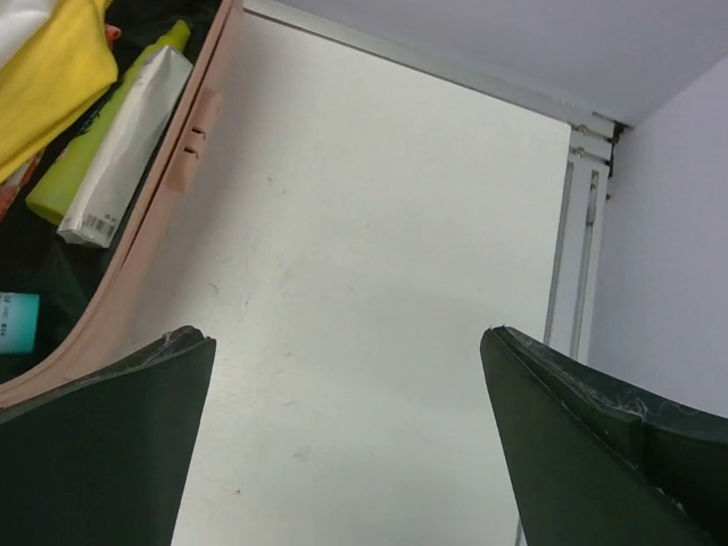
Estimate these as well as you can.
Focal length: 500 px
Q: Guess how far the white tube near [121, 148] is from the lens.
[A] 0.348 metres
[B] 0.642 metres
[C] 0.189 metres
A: A
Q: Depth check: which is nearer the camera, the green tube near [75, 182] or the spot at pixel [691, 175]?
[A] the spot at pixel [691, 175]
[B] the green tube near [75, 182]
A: B
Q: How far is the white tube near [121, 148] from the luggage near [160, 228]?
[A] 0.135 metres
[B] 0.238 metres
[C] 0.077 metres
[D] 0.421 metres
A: C
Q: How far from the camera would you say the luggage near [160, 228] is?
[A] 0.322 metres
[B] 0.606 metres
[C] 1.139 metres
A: A
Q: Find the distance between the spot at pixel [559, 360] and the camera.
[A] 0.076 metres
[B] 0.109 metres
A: B
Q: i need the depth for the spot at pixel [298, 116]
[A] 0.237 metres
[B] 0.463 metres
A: B
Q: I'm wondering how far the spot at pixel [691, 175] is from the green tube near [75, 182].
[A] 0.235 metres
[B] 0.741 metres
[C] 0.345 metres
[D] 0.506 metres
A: D
